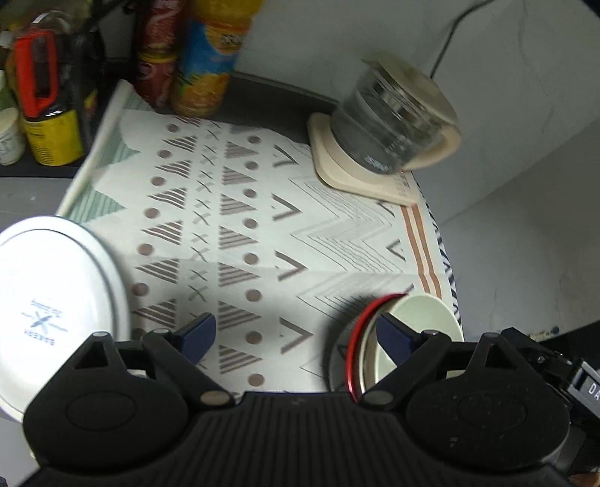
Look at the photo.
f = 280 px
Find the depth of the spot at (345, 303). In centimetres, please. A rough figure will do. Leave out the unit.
34

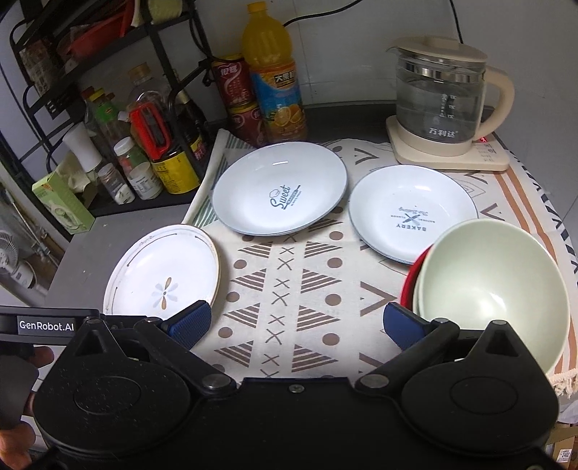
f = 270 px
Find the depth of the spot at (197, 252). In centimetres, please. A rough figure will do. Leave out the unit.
35

